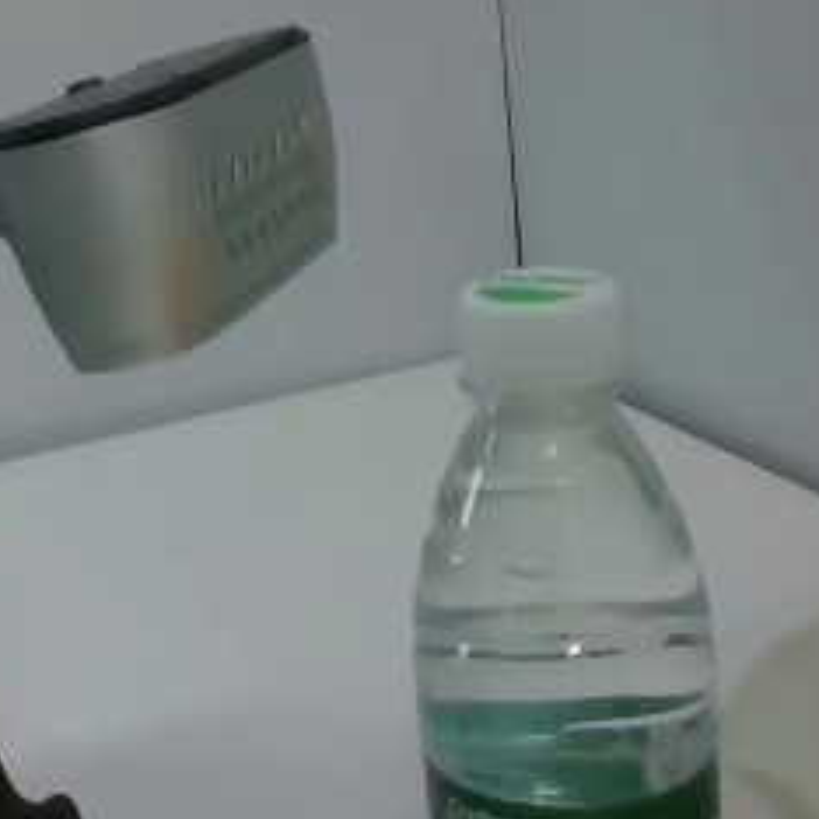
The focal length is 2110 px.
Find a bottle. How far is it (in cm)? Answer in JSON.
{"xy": [568, 722], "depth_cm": 40.6}
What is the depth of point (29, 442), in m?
0.899
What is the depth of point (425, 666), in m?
0.427
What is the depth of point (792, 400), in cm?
78.1
